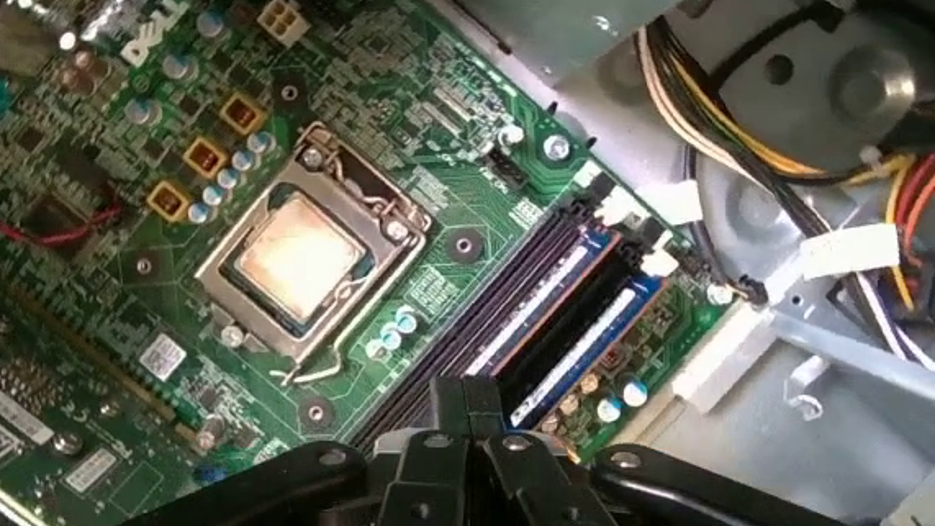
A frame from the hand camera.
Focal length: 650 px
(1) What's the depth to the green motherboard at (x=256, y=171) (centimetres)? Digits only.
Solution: 20.8
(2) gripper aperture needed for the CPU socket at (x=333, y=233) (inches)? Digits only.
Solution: 2.6
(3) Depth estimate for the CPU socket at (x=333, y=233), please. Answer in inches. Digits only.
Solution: 8.2
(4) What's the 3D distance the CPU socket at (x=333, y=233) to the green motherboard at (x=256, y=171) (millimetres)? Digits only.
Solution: 32
